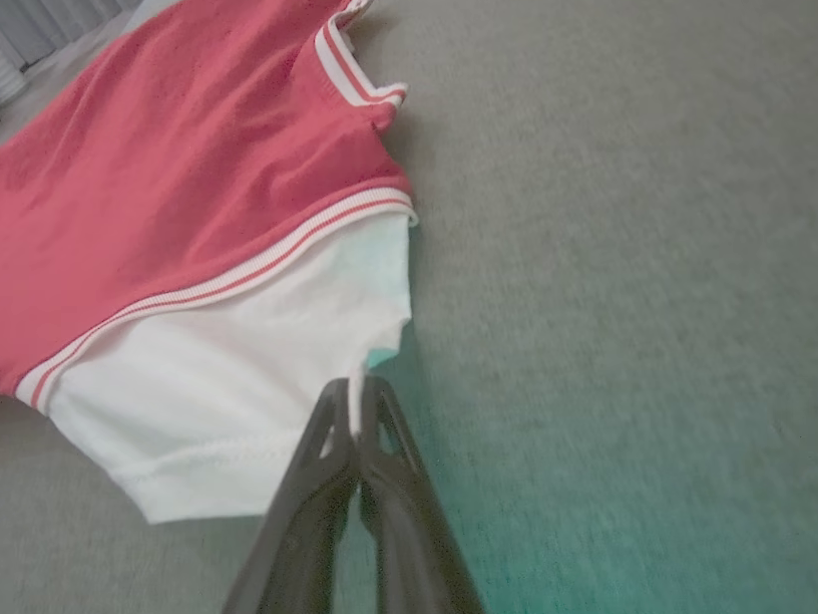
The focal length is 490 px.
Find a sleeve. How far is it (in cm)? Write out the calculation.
Position in the image: (229, 373)
Endpoints: (95, 462), (407, 322)
Size in the image = √((407 − 95)² + (462 − 322)²) = 342 px
Real size ≈ 10.6 cm
Depth = focal length × real size ÷ size in the image = 490 × 10.6 ÷ 342 = 15.2 cm
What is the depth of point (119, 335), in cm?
17.2
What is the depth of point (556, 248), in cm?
15.0
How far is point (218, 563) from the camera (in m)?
0.144
